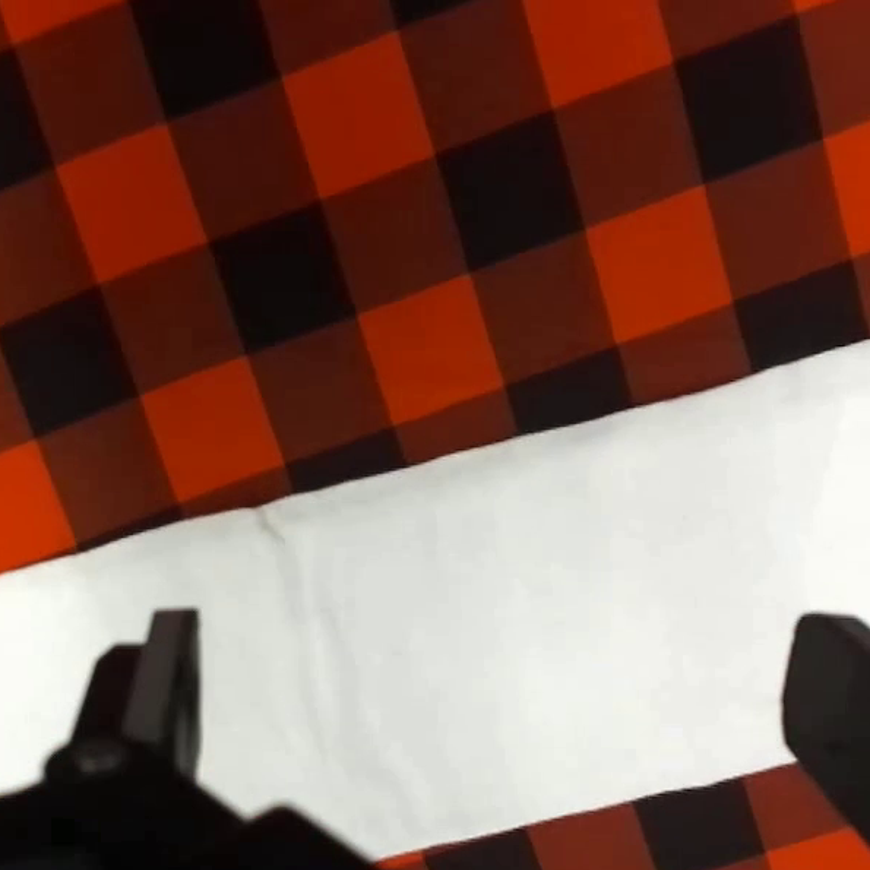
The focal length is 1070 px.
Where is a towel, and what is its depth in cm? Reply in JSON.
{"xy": [496, 619], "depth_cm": 38.6}
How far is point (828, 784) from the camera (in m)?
0.151
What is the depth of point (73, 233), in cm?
36.1
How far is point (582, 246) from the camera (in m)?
0.356
